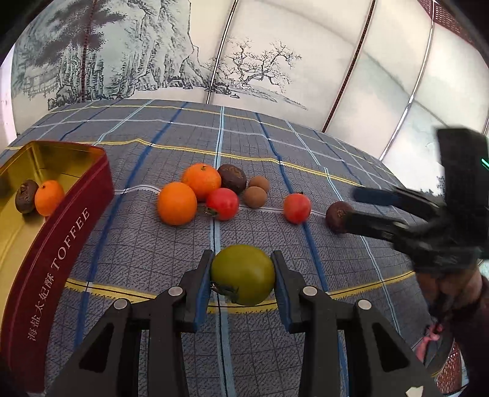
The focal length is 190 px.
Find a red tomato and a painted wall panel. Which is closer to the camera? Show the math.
Red tomato: at (222, 204), depth ≈ 16.7 cm
Painted wall panel: at (244, 61), depth ≈ 50.0 cm
Comparison: 16.7 < 50.0
Answer: red tomato
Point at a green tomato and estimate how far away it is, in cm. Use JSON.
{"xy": [243, 275], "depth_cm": 9.1}
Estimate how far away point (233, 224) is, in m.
0.182
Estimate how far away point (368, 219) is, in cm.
11.9
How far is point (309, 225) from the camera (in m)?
0.211
